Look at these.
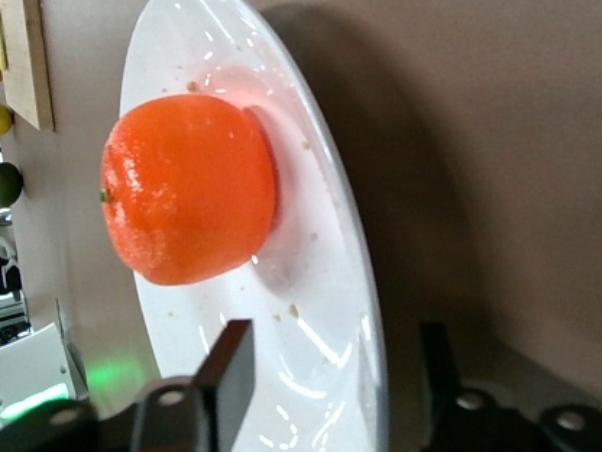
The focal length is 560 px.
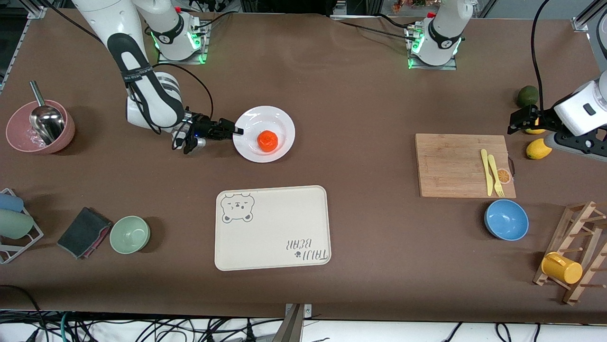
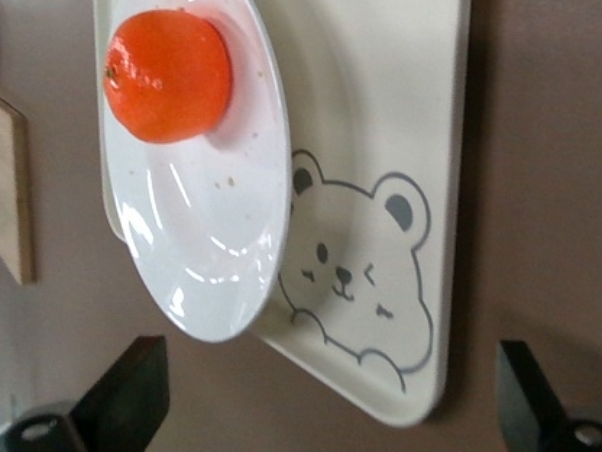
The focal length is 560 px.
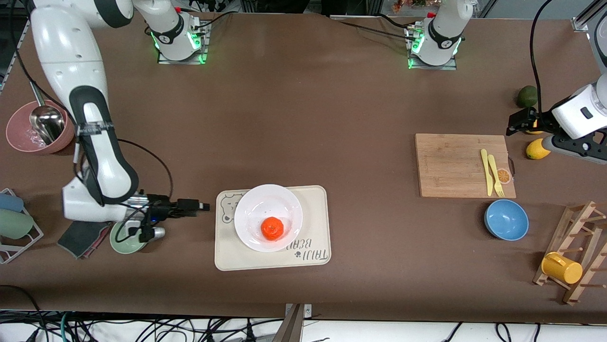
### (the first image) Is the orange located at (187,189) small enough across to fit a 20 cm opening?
yes

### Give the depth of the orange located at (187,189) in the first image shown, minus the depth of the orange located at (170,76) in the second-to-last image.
-8.8 cm

